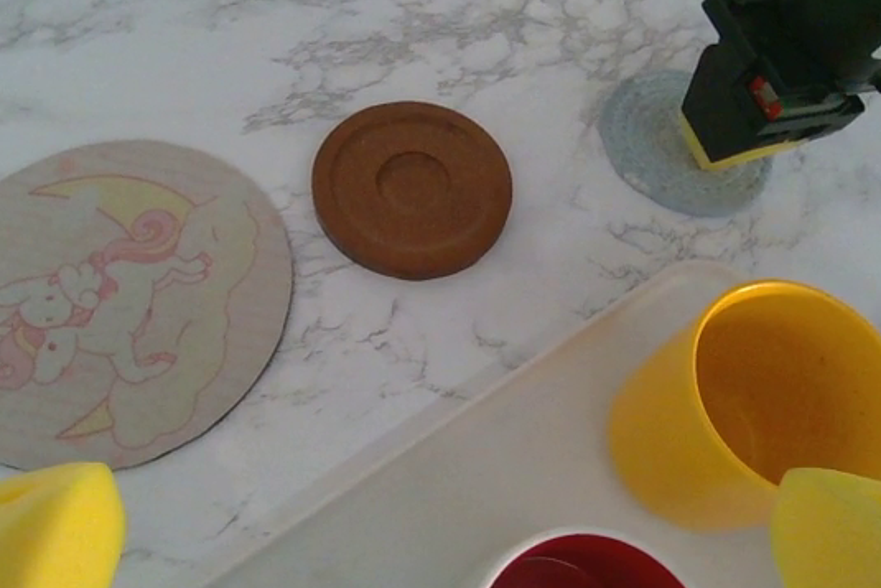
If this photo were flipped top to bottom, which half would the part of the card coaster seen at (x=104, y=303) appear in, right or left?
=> left
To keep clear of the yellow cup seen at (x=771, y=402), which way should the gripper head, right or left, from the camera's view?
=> left
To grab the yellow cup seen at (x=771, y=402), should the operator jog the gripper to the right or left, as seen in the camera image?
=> right
